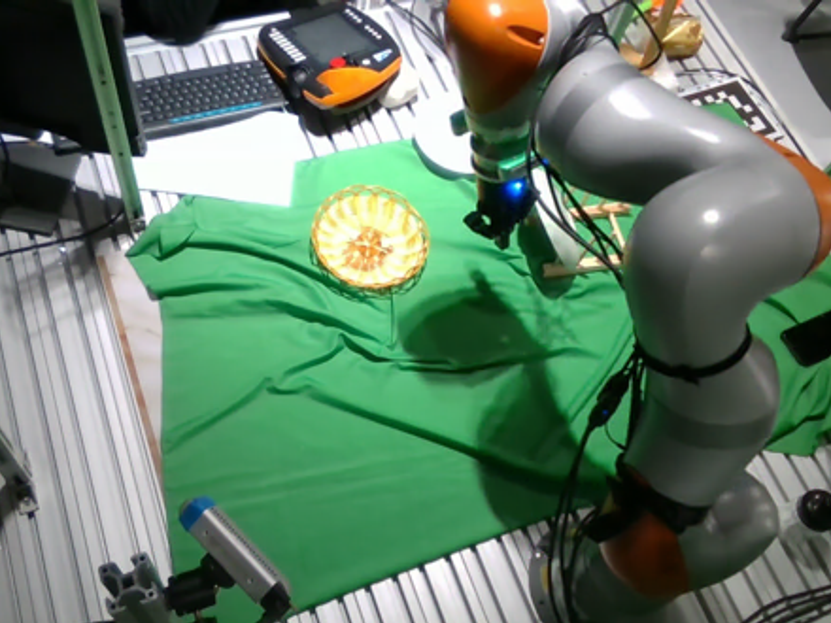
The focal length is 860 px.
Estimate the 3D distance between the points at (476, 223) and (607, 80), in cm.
39.2
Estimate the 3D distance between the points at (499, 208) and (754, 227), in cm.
53.3
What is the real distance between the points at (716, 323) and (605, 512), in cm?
29.6
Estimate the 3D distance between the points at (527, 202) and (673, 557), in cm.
57.8
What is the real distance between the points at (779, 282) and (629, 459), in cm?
27.2
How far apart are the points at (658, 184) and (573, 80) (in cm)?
14.2
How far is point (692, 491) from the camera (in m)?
0.902
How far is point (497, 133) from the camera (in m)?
1.105
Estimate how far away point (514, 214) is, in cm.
127.4
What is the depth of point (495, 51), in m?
0.988
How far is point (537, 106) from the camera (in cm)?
108.4
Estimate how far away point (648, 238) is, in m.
0.775
